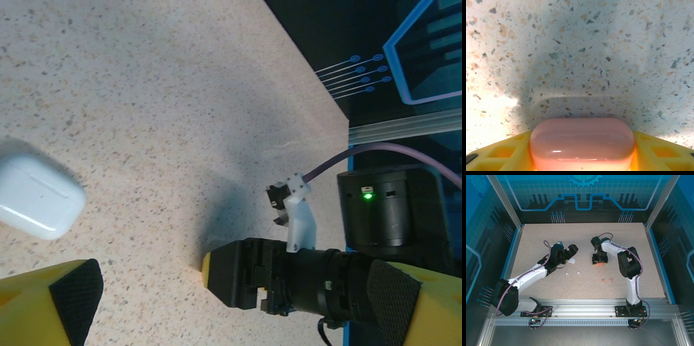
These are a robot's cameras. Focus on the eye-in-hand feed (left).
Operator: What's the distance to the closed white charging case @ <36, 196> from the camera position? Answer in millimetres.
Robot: 180 millimetres
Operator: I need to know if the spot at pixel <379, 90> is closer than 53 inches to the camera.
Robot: yep
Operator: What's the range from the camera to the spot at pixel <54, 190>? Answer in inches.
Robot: 7.4 inches
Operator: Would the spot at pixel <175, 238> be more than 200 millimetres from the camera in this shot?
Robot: yep
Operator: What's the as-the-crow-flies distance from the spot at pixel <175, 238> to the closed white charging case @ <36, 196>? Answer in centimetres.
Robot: 13.8 centimetres
